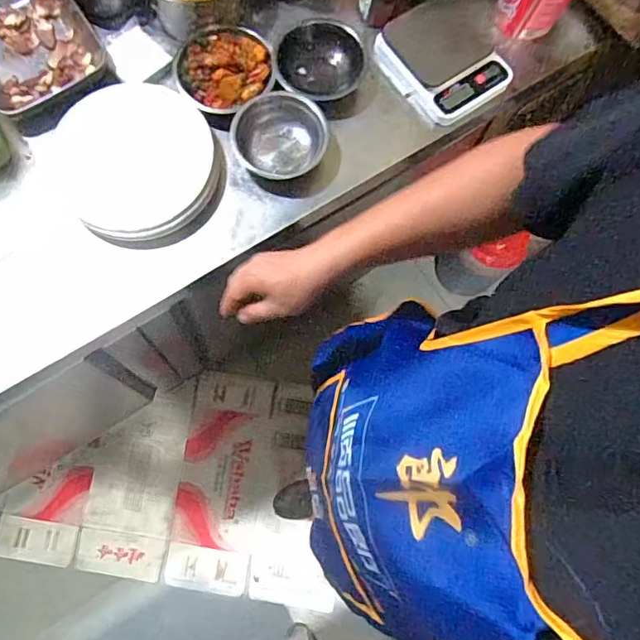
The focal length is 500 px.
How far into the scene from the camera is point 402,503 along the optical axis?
36.8 centimetres

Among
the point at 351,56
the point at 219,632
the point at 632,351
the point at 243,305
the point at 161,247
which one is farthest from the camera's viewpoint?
the point at 219,632

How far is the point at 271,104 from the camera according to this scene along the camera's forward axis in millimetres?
779

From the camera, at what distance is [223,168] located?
30.44 inches

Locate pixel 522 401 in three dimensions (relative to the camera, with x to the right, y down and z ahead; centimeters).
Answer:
(11.0, 4.7, 29.3)

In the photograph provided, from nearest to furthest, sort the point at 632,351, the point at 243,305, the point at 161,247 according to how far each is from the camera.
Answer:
the point at 632,351
the point at 243,305
the point at 161,247

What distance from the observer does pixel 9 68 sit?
776 millimetres

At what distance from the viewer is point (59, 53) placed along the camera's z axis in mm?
793

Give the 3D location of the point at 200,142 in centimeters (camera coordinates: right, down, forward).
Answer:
(-19.1, -27.1, 76.6)

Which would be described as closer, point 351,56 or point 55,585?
point 351,56

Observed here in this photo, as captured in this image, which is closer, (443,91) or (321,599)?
(443,91)

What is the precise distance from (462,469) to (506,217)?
0.273 meters

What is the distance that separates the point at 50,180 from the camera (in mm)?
726

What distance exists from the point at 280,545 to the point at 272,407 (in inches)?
14.91

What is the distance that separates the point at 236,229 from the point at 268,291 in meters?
0.254

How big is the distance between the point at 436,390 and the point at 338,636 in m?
1.188

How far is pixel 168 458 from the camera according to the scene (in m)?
1.345

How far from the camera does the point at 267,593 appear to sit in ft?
4.259

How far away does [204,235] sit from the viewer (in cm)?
76.3

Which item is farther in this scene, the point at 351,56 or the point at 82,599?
the point at 82,599

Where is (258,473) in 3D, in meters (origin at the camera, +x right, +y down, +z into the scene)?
(-0.183, 0.435, 1.365)

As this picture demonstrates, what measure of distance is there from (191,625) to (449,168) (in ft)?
4.230

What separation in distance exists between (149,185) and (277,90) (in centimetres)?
24.3
